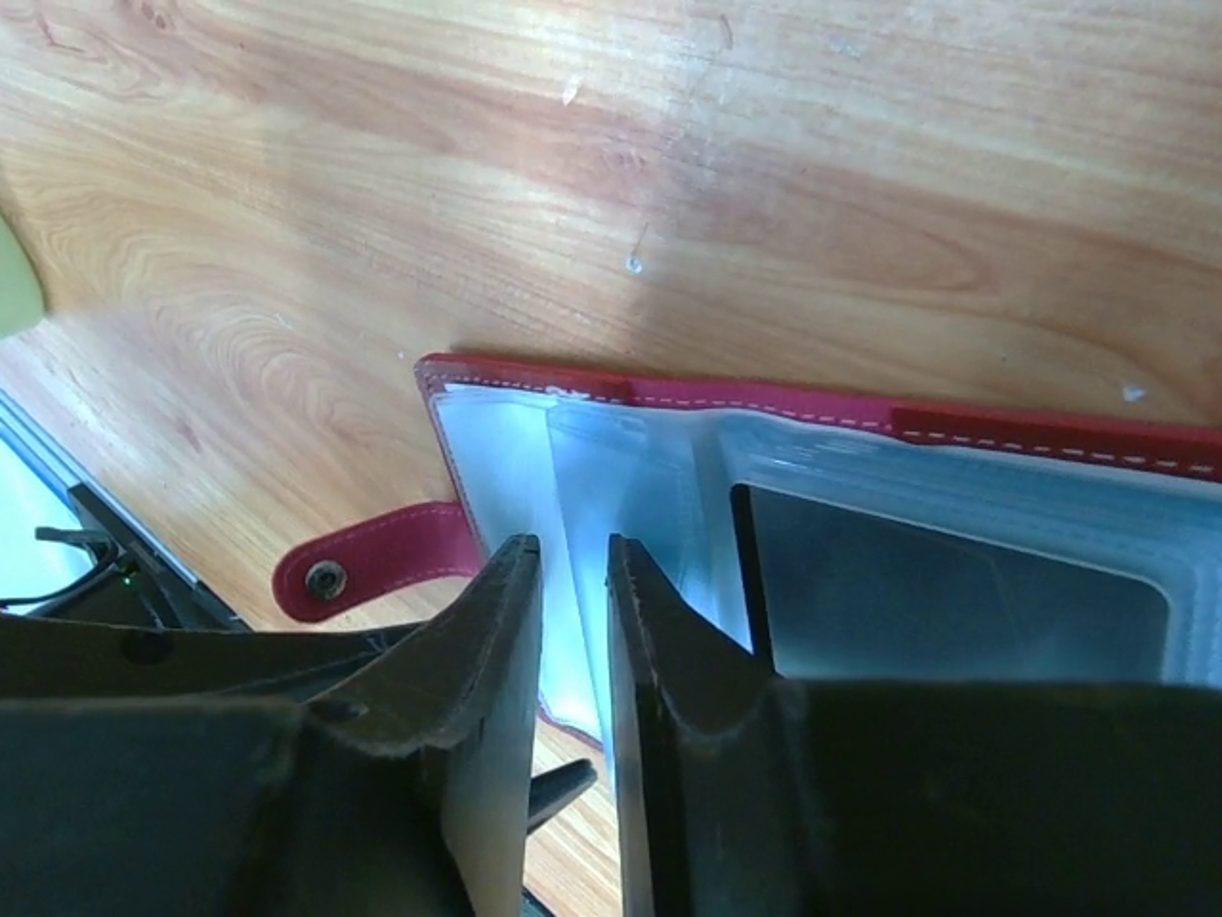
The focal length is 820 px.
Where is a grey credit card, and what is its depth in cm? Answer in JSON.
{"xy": [883, 600], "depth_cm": 11.9}
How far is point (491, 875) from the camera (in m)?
0.077
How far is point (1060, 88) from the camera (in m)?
0.080
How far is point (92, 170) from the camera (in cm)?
26.1
